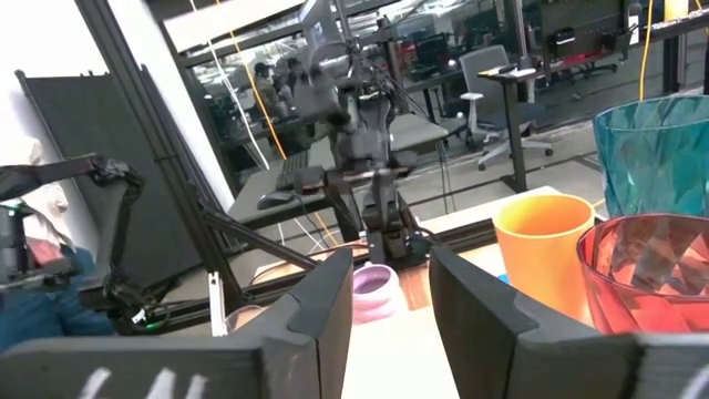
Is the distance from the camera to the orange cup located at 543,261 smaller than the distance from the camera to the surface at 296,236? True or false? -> true
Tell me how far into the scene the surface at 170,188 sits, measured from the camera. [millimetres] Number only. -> 679
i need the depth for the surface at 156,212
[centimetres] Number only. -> 300.4
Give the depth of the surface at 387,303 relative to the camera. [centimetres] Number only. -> 53.1
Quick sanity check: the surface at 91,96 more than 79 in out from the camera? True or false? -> true
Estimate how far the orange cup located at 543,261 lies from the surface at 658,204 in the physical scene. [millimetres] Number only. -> 107
